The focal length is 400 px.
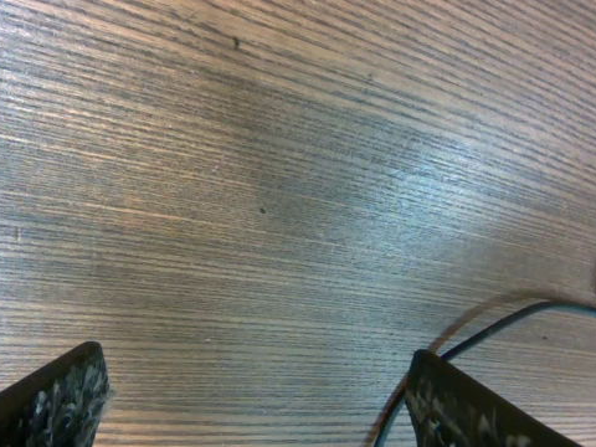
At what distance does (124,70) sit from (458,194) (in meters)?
0.127

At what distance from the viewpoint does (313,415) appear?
175mm

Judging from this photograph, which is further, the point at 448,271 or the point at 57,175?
the point at 448,271

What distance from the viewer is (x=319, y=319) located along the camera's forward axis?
159mm

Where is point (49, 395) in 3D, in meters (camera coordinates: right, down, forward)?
(-0.044, 0.030, 0.067)

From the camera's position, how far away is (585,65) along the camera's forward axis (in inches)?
6.49

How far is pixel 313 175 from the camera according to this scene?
0.137 meters

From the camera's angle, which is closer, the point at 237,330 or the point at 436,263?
the point at 237,330

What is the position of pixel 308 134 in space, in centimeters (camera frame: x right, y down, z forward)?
(0.3, -2.9, 13.1)

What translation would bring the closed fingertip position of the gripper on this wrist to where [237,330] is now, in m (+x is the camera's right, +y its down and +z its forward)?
(-0.013, 0.005, 0.052)

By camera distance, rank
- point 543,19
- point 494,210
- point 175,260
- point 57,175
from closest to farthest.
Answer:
point 57,175
point 175,260
point 543,19
point 494,210

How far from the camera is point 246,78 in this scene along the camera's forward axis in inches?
4.65

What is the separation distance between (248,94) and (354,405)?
142mm

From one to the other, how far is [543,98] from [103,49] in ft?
0.518

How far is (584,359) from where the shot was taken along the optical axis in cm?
23.9

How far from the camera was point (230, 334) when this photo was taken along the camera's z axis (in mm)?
146

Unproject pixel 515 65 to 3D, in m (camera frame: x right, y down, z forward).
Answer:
(0.079, -0.058, 0.153)

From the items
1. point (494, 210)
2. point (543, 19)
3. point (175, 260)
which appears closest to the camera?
point (175, 260)

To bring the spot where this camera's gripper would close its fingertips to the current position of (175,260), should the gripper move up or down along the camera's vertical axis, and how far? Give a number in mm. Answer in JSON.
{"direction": "up", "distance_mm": 22}

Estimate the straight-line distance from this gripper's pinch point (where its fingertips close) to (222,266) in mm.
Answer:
48

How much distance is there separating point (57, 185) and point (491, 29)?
14.9 cm

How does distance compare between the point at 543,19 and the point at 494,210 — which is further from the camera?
the point at 494,210

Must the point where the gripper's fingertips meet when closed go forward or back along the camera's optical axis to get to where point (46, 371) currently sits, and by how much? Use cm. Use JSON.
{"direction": "back", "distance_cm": 2.4}

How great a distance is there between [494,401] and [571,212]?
155 mm

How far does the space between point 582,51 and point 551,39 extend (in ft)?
0.057

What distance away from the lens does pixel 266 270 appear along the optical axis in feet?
0.467

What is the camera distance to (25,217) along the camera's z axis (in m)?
0.107
